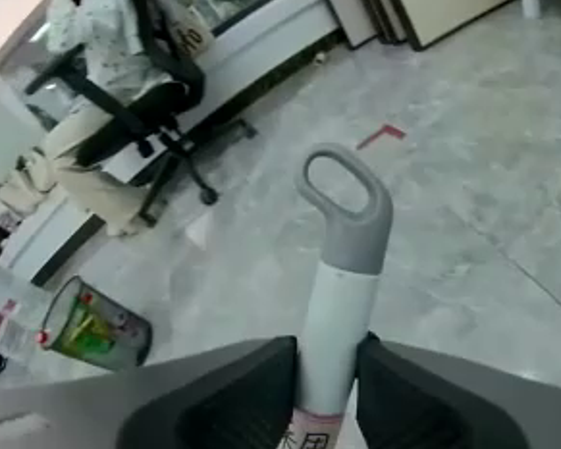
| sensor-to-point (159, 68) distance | 962 mm. |
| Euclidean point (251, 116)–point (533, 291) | 1448 mm. |
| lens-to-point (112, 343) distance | 796 mm. |
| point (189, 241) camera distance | 1087 mm. |
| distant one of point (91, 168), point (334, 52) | Point (334, 52). |
